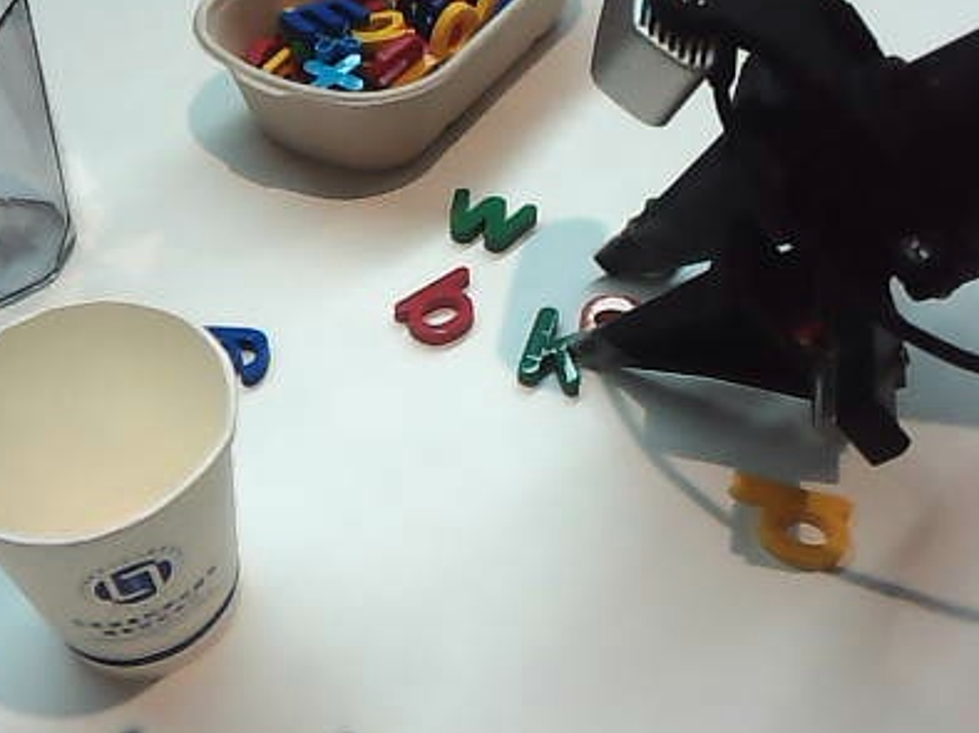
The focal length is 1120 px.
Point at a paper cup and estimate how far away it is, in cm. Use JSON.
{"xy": [88, 480], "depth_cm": 31.7}
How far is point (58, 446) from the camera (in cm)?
30.3
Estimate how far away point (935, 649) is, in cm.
29.6
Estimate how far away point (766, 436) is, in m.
0.35
